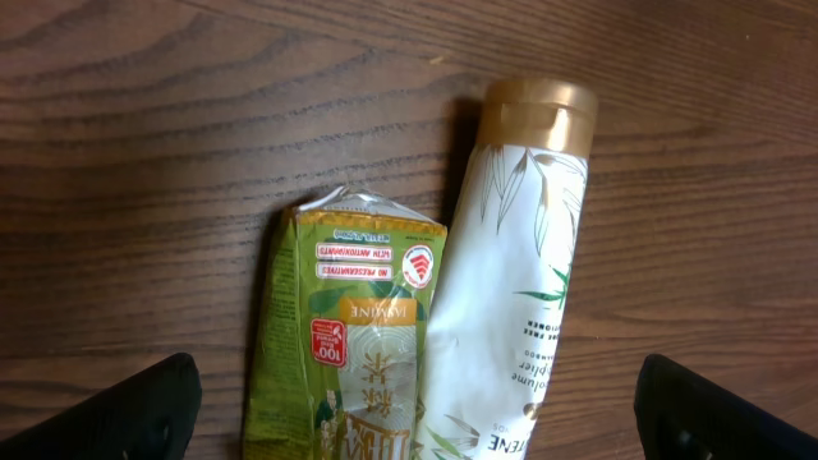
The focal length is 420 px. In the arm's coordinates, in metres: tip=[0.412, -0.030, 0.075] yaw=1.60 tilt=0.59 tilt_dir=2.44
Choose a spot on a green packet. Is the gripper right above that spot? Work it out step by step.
Green packet: at (355, 254)
Going straight down, the gripper lands at: (357, 335)
Gap right in the image ≈ 0.001 m
Gap up in the image ≈ 0.025 m
Image right, in the arm's axes = (cos(yaw), sin(yaw)) = (cos(1.60), sin(1.60)) = (-0.029, 1.000)
Image up, in the arm's axes = (-sin(yaw), cos(yaw)) = (-1.000, -0.029)
Move = gap right × image right + gap up × image up = 0.001 × (-0.029, 1.000) + 0.025 × (-1.000, -0.029) = (-0.025, 0.000) m
New position = tip + move = (0.412, -0.030) + (-0.025, 0.000) = (0.387, -0.030) m
Distance to move = √((-0.025)² + 0.000²) = 0.025 m
Lined up (within 0.02 m)? 0.025 ≥ 0.02, so no
